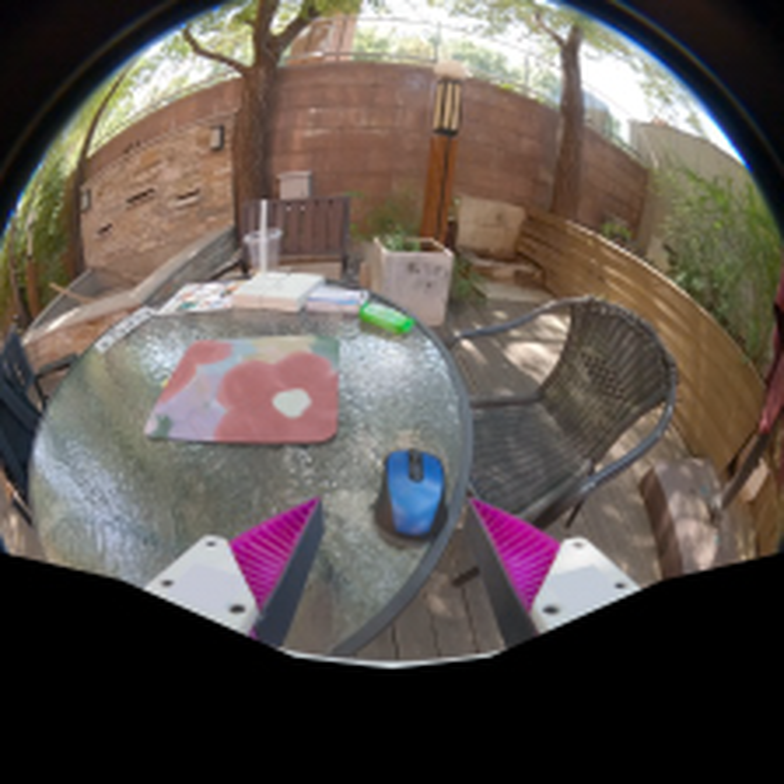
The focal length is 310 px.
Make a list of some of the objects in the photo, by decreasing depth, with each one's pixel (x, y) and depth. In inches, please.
- white square planter: [421, 281], 68.8 in
- brown wooden bench: [316, 232], 44.6 in
- black wicker chair: [537, 453], 30.4 in
- clear plastic cup: [264, 246], 22.4 in
- open book: [278, 292], 20.5 in
- green object: [372, 313], 19.4 in
- floral mouse pad: [274, 390], 14.3 in
- blue computer mouse: [411, 502], 9.3 in

